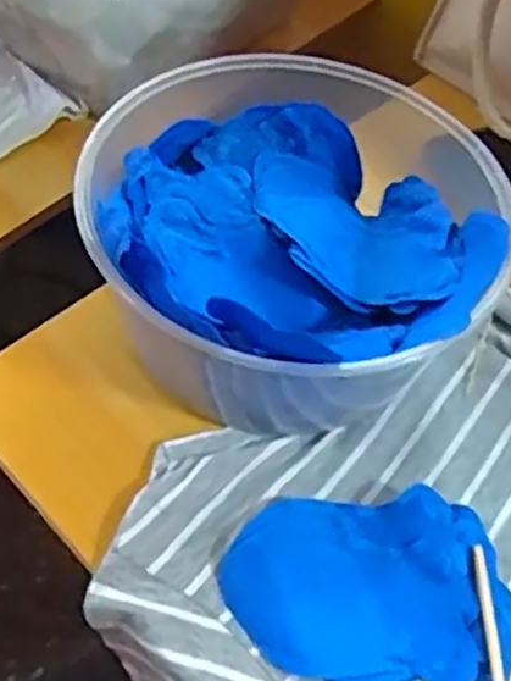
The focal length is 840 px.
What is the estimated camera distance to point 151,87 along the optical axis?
1.544 feet

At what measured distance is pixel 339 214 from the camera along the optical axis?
0.514 m

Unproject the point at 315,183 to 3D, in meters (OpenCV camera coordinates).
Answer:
(0.038, -0.099, 0.530)

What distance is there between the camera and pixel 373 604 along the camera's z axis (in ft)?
1.360

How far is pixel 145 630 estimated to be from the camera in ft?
1.307

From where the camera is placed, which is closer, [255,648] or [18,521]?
[255,648]

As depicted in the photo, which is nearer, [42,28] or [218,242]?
[218,242]

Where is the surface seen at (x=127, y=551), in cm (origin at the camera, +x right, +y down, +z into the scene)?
(-6.2, 10.0, 41.0)

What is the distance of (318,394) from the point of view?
426 millimetres

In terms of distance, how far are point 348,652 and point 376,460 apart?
0.102 metres

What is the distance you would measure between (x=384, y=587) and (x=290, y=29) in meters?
0.533

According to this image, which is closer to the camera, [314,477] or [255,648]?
[255,648]

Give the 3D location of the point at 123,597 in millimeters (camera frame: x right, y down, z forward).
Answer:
(-62, 120, 405)

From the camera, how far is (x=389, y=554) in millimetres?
426

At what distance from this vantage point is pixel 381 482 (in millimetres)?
458

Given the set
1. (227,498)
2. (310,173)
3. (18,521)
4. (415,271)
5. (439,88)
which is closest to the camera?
(227,498)

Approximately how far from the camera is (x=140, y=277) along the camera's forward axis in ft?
1.261

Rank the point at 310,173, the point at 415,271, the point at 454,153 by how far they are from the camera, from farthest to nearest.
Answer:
the point at 454,153
the point at 310,173
the point at 415,271

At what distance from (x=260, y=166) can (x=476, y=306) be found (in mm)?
171

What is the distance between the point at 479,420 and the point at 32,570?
607 mm

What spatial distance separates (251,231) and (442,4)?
11.46 inches

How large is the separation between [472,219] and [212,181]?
0.498ft

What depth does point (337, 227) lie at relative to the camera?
1.655ft
